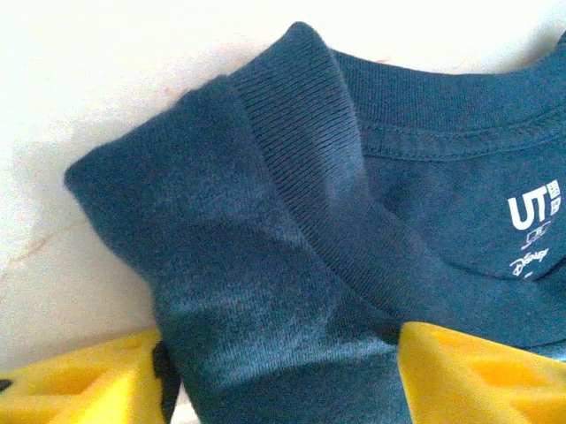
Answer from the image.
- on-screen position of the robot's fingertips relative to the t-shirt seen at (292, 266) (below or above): Below.
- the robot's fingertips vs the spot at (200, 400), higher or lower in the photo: Higher.
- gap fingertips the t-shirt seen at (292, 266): 28 mm.
